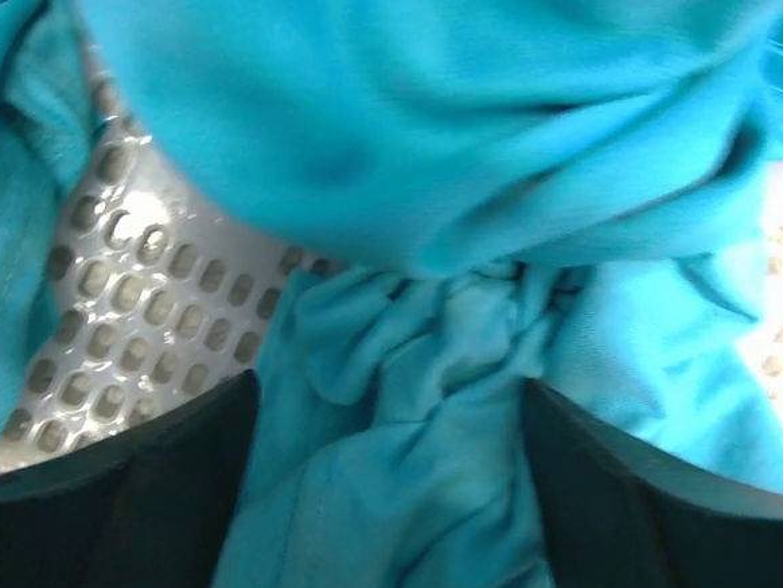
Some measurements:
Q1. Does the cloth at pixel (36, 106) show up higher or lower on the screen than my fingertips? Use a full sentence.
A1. The cloth at pixel (36, 106) is higher in the photo.

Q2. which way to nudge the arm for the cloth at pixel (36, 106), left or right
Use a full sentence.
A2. With respect to the fingers, the cloth at pixel (36, 106) is located on the left.

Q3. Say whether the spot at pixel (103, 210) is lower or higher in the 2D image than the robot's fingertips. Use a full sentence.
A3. The spot at pixel (103, 210) is higher in the 2D image.

